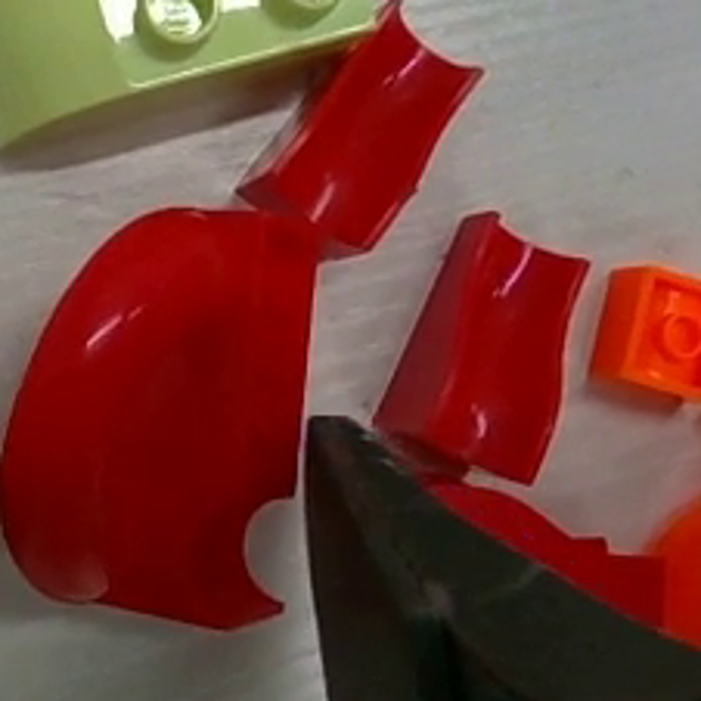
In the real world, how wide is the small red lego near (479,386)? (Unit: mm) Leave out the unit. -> 20
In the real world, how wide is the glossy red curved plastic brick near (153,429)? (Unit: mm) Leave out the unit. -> 33
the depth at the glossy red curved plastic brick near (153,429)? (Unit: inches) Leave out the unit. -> 5.5
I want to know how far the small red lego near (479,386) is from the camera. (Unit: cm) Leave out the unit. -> 15.3
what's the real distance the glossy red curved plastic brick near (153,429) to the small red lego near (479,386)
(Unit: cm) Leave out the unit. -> 4.3
